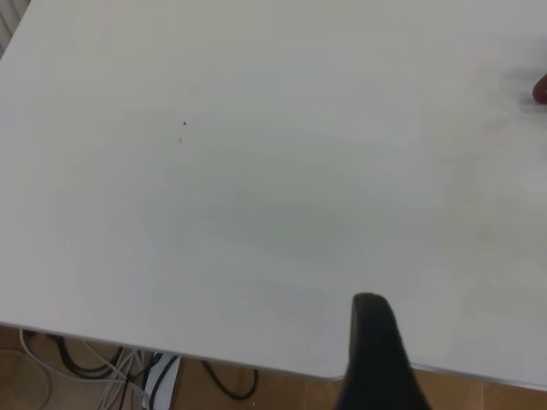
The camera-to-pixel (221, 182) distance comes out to 54.5cm.
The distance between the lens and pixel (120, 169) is 54.8cm.
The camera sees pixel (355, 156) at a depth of 56.2cm.
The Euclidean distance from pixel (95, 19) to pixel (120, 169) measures 21.3cm.
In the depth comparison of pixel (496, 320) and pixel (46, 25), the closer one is pixel (496, 320).
